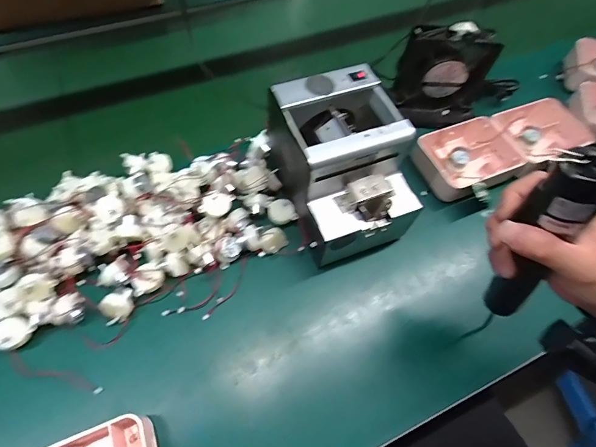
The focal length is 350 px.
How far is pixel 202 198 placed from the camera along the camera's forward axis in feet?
1.408

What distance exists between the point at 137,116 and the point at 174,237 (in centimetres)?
38.9

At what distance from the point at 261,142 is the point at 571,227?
0.384 metres

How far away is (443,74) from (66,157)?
2.162ft

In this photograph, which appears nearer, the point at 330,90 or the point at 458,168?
the point at 330,90

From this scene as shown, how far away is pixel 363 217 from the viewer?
0.399 m

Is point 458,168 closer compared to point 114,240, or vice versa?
point 114,240

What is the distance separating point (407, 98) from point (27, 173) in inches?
26.43

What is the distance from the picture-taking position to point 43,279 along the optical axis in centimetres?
38.5

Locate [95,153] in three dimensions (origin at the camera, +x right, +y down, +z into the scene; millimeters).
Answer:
(-391, -135, 669)

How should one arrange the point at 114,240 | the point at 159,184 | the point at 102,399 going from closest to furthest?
1. the point at 102,399
2. the point at 114,240
3. the point at 159,184

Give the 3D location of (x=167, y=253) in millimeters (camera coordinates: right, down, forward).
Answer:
(-157, 35, 417)

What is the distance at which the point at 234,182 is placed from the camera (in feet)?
1.586

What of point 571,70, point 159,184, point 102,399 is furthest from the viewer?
point 571,70

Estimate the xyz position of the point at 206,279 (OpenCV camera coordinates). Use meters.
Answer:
(-0.114, 0.069, 0.432)

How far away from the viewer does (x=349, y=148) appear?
0.358 metres

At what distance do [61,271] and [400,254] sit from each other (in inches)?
16.06

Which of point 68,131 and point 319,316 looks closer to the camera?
point 319,316

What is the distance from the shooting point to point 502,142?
51.3 cm

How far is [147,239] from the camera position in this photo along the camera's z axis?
1.387 feet

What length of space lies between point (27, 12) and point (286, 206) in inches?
25.60

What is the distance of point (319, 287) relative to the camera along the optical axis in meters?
0.439

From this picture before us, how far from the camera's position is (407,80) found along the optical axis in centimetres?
53.6
